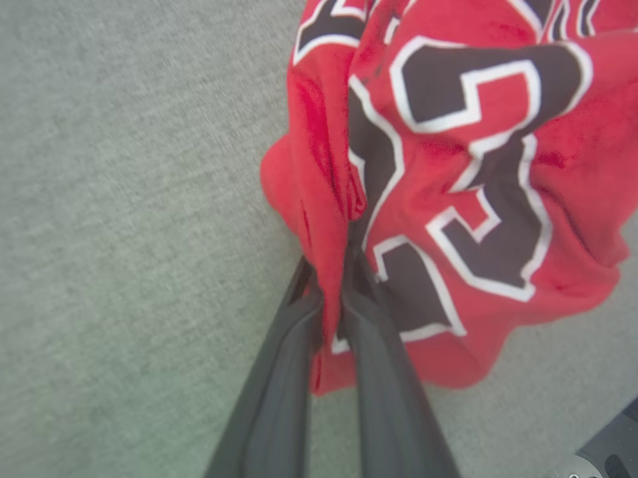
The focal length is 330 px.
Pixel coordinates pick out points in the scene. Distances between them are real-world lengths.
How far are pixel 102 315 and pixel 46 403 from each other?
32 millimetres

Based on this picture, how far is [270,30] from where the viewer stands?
0.430ft

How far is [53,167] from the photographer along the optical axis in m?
0.12

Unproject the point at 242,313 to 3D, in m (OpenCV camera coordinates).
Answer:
(-0.026, 0.025, 0.114)

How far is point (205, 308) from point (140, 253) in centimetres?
2.9

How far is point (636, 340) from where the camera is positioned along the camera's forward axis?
0.13 meters

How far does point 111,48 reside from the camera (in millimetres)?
127

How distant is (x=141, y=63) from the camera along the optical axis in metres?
0.13

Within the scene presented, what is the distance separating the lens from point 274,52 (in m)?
0.13

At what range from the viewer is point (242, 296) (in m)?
0.12

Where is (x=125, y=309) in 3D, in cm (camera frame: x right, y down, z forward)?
(-6.3, 2.3, 11.2)

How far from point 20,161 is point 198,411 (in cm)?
10.6

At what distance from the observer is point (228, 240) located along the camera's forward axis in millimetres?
117

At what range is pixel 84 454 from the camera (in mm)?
106

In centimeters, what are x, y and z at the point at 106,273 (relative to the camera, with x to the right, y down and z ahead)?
(-7.0, 1.1, 11.3)

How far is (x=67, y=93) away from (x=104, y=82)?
1.4 centimetres

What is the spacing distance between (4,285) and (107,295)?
3.3cm

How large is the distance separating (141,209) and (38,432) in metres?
0.08
